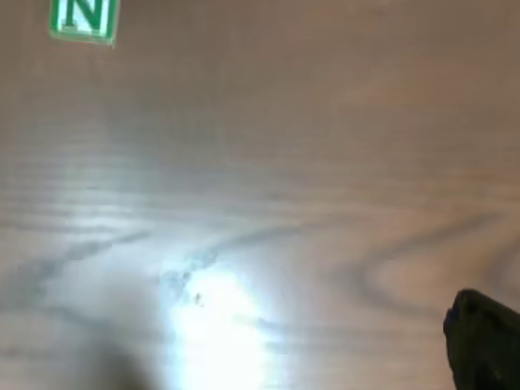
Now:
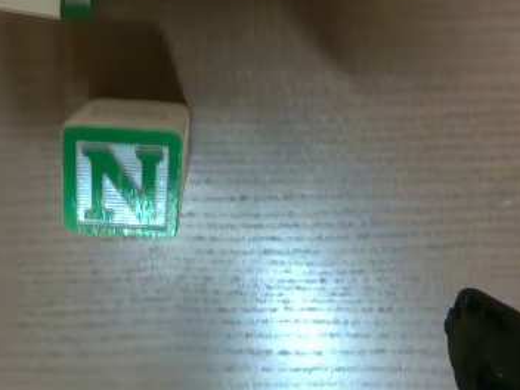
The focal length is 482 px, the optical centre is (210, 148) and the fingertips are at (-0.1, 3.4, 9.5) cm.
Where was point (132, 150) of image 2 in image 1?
out of view
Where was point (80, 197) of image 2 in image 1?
[60, 13]
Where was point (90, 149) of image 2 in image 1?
out of view
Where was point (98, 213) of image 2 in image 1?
[69, 24]
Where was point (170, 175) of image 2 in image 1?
[110, 5]
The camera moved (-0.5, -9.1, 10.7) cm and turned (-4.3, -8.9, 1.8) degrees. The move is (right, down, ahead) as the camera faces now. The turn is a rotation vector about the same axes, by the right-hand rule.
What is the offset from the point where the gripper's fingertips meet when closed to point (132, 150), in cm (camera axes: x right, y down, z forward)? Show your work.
Same point in image 1: out of view, so can't triangulate
Depth by eye ≈ 11.6 cm
Right of the camera = (x - centre x) * depth / focal length = (132 - 210) * 11.6 / 482 = -1.9 cm
Down from the camera = (y - centre y) * depth / focal length = (150 - 148) * 11.6 / 482 = 0.0 cm
Offset = (right, down, depth) - fingertips = (-1.9, 0.0, 11.6) - (-0.1, 3.4, 9.5) = (-1.8, -3.4, 2.1) cm
Between the fingers? no
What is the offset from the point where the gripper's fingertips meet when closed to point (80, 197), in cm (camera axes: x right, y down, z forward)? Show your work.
Same point in image 1: (60, 13)
Lens distortion: small
With the camera's turn undone = (60, 13) rotated by (4.3, 8.9, -1.8) degrees = (132, -18)
Disparity in y = -18 - 197 = -215 px
Pixels from centre = -18 - 148 = -166 px
Depth = (focal length * move down - pixels from centre * move ahead) / disparity = (482 * (-9.1) - (-166) * 10.7) / (-215) = (-4386.2 - (-1776.2)) / (-215) = -2610 / (-215) = 12.1 cm
Right of the camera = (x - centre x) * depth / focal length = (80 - 210) * 12.1 / 482 = -3.3 cm
Down from the camera = (y - centre y) * depth / focal length = (197 - 148) * 12.1 / 482 = 1.2 cm
Offset = (right, down, depth) - fingertips = (-3.3, 1.2, 12.1) - (-0.1, 3.4, 9.5) = (-3.2, -2.2, 2.6) cm
Between the fingers? no
